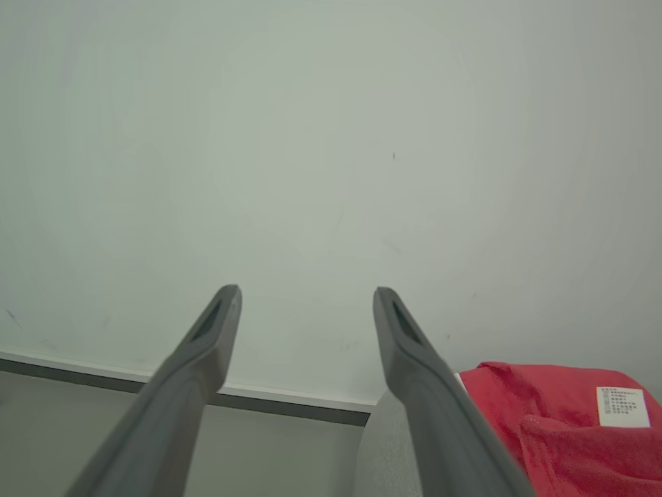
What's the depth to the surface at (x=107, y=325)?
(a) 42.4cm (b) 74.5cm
b
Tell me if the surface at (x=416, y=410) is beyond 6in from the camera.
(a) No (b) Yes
a
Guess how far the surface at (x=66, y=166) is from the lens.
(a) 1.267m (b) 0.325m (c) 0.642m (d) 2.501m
c
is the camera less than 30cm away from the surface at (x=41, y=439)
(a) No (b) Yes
a
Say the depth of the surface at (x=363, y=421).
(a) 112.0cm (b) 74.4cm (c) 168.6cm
b
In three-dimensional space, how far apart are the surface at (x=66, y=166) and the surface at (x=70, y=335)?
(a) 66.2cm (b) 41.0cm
b
